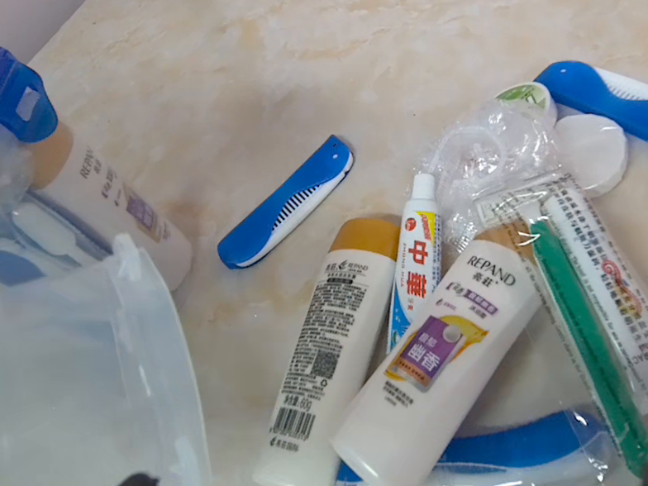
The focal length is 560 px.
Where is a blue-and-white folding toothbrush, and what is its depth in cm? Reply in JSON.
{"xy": [279, 215], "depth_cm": 33.1}
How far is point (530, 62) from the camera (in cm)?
34.1
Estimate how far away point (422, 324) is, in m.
0.227
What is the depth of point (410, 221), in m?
0.269
